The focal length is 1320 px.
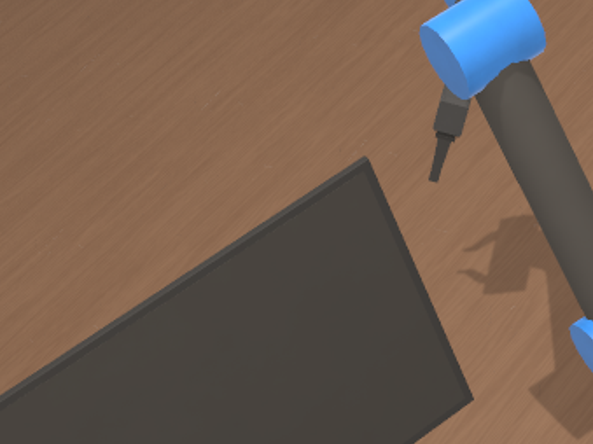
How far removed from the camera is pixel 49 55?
8.484 ft

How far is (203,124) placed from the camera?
220.6 cm

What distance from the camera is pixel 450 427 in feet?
5.048

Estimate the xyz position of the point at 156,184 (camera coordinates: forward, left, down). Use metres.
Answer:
(2.128, 0.222, -0.060)

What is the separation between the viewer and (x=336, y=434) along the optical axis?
1.337 meters

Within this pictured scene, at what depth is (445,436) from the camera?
5.027 feet

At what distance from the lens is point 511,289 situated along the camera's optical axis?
1.664 metres

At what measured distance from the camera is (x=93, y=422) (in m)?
1.192

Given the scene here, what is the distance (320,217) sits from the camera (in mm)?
1203

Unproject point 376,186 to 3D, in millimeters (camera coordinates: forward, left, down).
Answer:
(1216, -74, -33)

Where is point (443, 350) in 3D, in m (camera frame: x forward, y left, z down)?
(1.353, -0.151, 0.132)

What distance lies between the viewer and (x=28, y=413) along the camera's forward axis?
45.53 inches

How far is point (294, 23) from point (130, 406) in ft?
4.132
